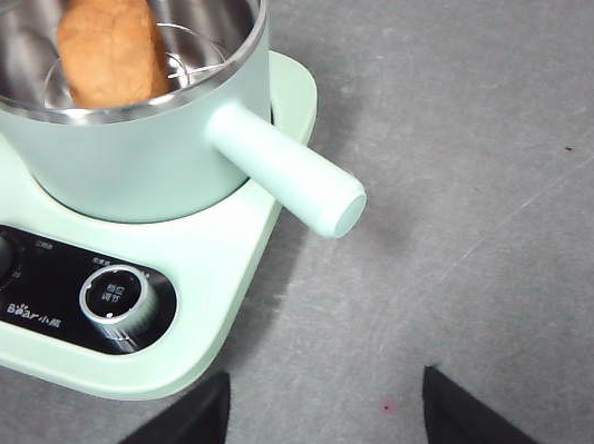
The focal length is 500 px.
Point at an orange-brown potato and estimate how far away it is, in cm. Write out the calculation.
Position in the image: (110, 49)
Opposite edges: (60, 58), (160, 43)
Size in pixels = √((160 - 60)² + (58 - 43)²) = 101 px
True size ≈ 4.9 cm
Distance = focal length × true size / size in pixels = 500 × 4.9 / 101 = 24.3 cm
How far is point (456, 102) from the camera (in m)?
0.44
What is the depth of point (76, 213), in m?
0.29
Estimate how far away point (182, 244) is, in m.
0.29
